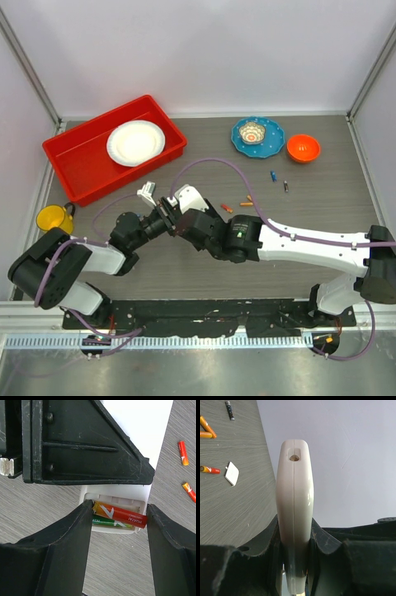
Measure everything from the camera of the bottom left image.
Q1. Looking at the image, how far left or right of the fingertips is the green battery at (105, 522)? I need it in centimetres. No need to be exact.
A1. left by 1 centimetre

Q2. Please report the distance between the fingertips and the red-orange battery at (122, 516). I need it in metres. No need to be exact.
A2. 0.01 metres

